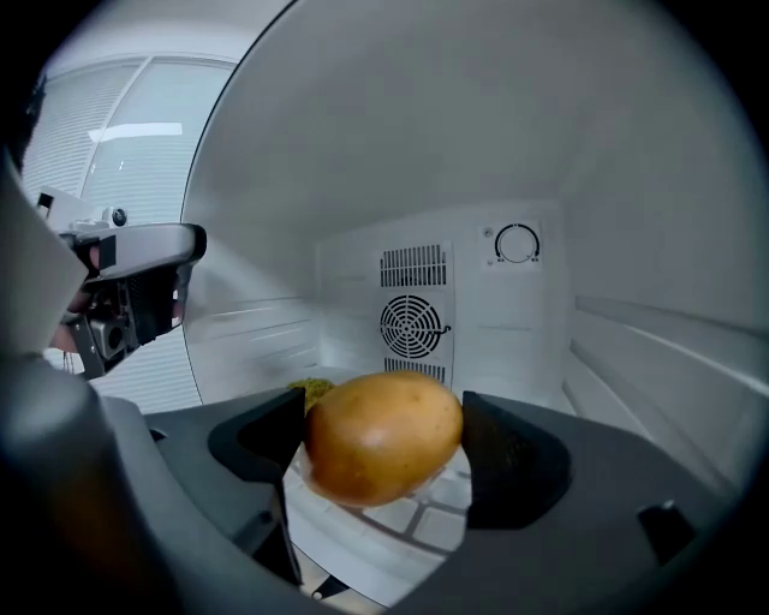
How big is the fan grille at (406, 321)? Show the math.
Real size ≈ 8.1 cm
Endpoints: (390, 300), (429, 352)
Size in the image = √((429 − 390)² + (352 − 300)²) = 65 px
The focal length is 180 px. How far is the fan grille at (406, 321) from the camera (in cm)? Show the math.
Distance = focal length × real size / size in the image = 180 × 8.1 / 65 = 22.4 cm
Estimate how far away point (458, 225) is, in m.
0.187
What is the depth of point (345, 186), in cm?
14.1
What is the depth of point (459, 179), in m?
0.126
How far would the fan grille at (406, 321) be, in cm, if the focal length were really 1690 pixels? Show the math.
Distance = focal length × real size / size in the image = 1690 × 8.1 / 65 = 210.6 cm
